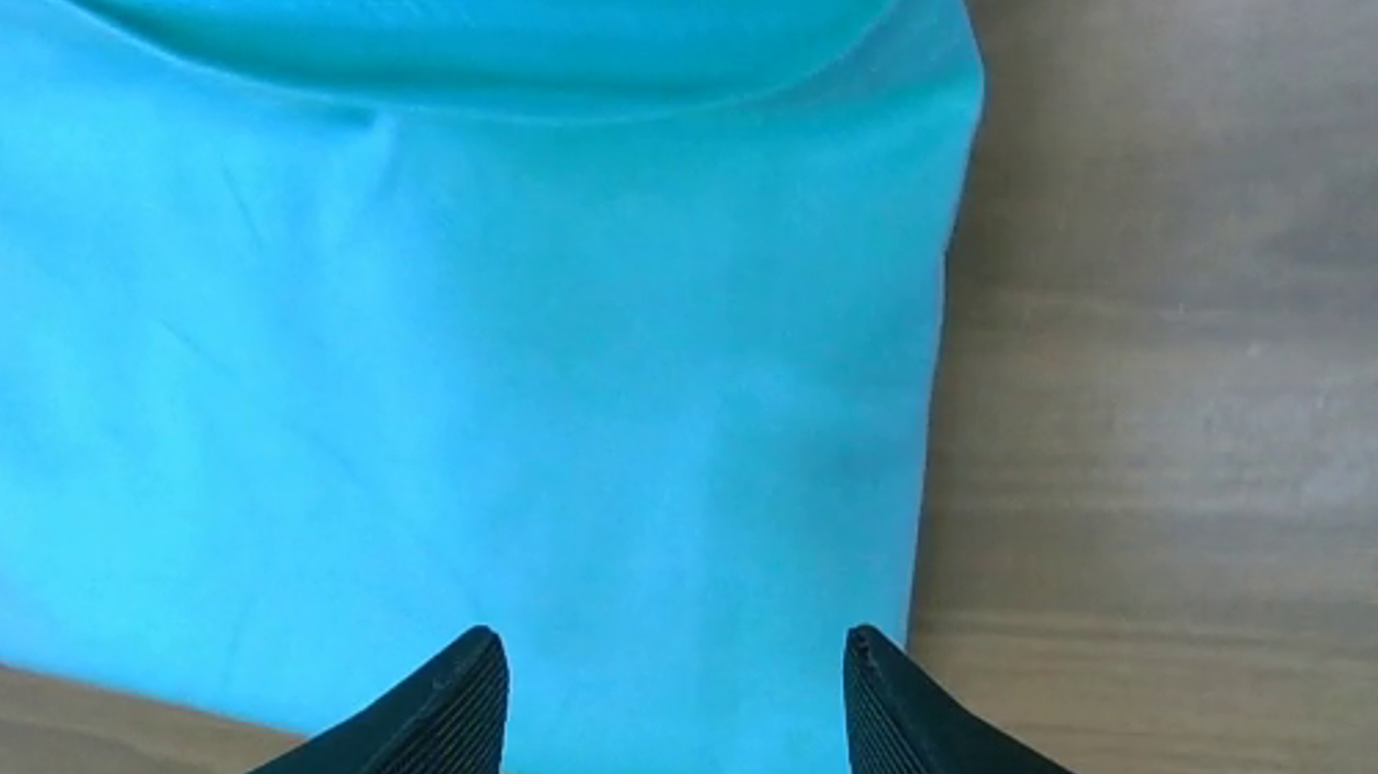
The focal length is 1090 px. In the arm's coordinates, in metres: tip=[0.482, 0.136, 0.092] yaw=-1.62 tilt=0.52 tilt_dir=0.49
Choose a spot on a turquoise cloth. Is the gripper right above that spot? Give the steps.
Turquoise cloth: at (365, 252)
Spot straight below the gripper: (768, 485)
Error right in the picture ≈ -0.073 m
Error up in the picture ≈ 0.041 m
Picture right, in the arm's axes = (cos(yaw), sin(yaw)) = (cos(-1.62), sin(-1.62)) = (-0.049, -0.999)
Picture up, in the arm's axes = (-sin(yaw), cos(yaw)) = (0.999, -0.049)
Move = error right · picture right + error up · picture up = -0.073 · (-0.049, -0.999) + 0.041 · (0.999, -0.049) = (0.045, 0.071) m
Goal = tip + move = (0.482, 0.136) + (0.045, 0.071) = (0.527, 0.207) m
Length of the move = √(0.045² + 0.071²) = 0.084 m
Lined up (within 0.02 m)? 0.084 ≥ 0.02, so no
